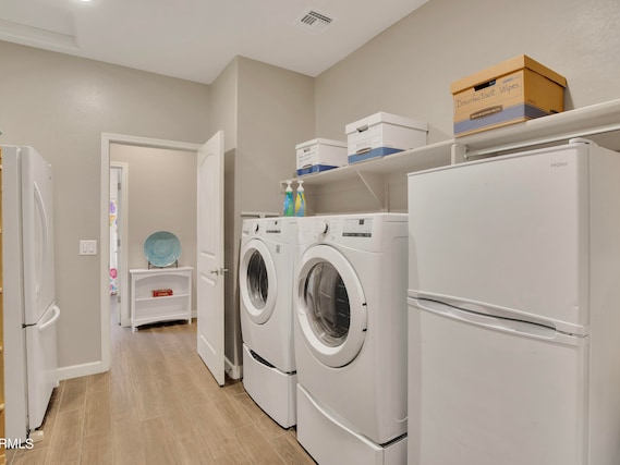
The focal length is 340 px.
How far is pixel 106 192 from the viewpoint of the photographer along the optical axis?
2853 mm

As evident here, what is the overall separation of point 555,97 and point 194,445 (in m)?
2.51

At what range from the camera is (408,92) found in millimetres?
2242

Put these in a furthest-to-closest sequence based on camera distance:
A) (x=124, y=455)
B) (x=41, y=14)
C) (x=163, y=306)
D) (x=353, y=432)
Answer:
(x=163, y=306) > (x=41, y=14) > (x=124, y=455) > (x=353, y=432)

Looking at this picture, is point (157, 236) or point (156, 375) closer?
point (156, 375)

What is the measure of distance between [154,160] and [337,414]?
3951 mm

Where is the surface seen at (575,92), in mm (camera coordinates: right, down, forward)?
(1143, -605, 1494)

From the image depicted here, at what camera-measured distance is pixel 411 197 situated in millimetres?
1417

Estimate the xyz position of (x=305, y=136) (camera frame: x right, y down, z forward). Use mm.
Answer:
(-41, -870, 3107)

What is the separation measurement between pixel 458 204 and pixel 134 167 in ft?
13.8

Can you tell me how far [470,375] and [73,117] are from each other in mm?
3241

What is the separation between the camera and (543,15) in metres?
1.59

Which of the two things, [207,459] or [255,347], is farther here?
[255,347]

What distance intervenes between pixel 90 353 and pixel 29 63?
233 centimetres

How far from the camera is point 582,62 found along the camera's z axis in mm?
1479

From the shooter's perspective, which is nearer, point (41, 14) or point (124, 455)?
point (124, 455)

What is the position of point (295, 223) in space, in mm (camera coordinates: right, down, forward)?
(-85, -52, 2040)

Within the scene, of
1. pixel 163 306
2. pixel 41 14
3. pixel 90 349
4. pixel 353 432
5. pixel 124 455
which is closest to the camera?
pixel 353 432

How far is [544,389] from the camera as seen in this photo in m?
0.99

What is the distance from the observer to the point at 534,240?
1014 millimetres

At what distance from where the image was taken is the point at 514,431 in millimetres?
1048

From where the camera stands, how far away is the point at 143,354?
10.9 feet

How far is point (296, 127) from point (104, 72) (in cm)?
168
